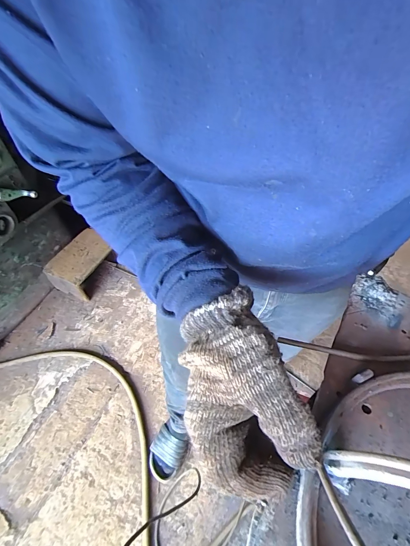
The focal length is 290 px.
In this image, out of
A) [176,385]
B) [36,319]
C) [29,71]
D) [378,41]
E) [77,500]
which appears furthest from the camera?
[36,319]

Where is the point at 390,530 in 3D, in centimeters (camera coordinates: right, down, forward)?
(11.6, 16.1, 18.2)

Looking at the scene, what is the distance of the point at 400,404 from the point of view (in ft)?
0.749

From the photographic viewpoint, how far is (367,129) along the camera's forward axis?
146 mm

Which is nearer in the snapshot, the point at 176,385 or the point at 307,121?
the point at 307,121

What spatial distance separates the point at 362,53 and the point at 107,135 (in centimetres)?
18.3

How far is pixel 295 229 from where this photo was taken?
0.218 meters

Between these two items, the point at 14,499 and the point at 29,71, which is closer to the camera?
the point at 29,71

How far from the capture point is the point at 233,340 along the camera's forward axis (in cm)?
20.7

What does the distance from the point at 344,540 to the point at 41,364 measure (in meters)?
1.165

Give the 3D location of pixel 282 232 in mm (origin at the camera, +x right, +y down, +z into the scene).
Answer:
(60, -31, 227)

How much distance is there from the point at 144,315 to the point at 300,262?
105.3 centimetres

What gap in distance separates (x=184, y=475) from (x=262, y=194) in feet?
3.164

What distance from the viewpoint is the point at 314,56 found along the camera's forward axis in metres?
0.146

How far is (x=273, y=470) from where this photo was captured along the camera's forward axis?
19.0 centimetres

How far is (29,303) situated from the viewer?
123.2 cm

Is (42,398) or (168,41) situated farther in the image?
(42,398)

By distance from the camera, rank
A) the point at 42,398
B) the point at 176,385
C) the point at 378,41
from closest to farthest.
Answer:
the point at 378,41, the point at 176,385, the point at 42,398

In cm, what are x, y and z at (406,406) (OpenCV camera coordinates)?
(15.7, 10.4, 22.8)

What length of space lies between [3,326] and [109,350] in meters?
0.435

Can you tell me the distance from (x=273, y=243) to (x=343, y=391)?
13.0 cm

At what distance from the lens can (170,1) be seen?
0.147m

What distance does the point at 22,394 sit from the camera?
1047 mm
